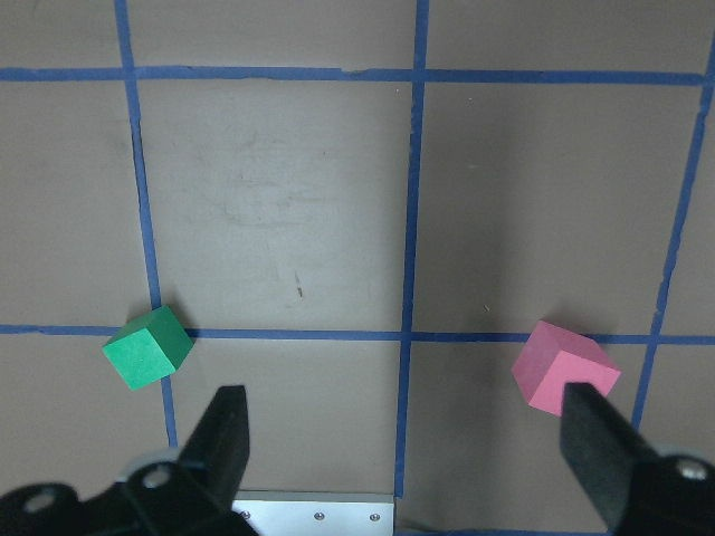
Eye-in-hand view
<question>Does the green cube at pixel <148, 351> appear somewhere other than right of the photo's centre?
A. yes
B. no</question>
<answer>A. yes</answer>
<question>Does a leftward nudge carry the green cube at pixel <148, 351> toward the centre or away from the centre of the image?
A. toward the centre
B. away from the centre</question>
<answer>B. away from the centre</answer>
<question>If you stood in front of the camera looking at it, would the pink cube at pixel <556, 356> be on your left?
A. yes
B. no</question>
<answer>A. yes</answer>
